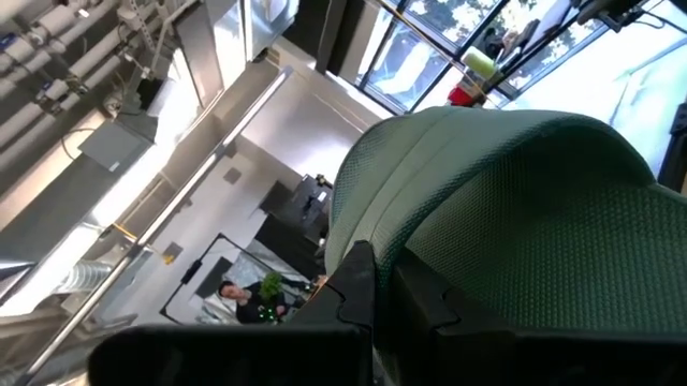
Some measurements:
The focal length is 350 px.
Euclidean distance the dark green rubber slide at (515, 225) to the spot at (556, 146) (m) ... 0.03
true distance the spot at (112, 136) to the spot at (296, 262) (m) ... 1.94
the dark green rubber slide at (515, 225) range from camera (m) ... 0.14
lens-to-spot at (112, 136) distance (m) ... 2.81
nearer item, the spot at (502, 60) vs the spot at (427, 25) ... spot at (502, 60)
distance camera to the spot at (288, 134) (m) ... 4.56
